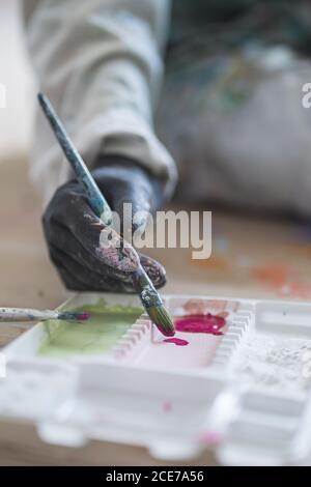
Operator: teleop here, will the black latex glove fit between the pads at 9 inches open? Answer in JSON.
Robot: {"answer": true}
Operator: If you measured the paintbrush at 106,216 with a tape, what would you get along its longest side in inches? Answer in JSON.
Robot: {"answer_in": 7.4}
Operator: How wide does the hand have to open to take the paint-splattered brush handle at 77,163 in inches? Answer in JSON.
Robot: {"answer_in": 0.3}
